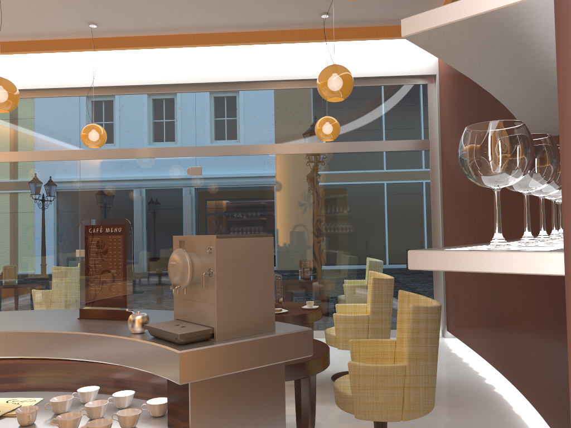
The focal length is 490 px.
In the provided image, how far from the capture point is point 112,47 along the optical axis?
6388 millimetres

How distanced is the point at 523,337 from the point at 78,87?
20.4 feet

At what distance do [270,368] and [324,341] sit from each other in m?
4.83

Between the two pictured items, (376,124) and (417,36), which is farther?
(376,124)

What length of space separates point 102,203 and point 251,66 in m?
2.80

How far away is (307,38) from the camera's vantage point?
626 centimetres

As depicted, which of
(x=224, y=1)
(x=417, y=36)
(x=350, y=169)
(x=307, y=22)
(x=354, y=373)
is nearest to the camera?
(x=417, y=36)

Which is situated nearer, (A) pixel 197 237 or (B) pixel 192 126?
(A) pixel 197 237

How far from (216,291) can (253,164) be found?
5282 millimetres

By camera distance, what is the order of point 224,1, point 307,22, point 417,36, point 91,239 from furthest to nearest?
1. point 307,22
2. point 224,1
3. point 91,239
4. point 417,36

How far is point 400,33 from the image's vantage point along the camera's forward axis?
20.4 feet

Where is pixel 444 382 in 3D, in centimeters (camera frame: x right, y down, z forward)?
(149, 158, 463)

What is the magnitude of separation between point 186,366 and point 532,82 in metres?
1.21

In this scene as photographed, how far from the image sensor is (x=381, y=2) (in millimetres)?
5569

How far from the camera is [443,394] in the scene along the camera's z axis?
4290 millimetres

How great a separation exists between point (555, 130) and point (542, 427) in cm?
268

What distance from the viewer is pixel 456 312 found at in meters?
6.03

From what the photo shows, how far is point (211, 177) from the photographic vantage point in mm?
6801

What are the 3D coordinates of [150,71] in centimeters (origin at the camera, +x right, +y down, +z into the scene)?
(-185, -197, 680)

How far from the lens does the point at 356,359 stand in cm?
343

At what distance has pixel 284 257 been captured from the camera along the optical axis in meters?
6.71

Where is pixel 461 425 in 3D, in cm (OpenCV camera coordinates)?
(129, 155, 362)

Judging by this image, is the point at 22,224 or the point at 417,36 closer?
the point at 417,36
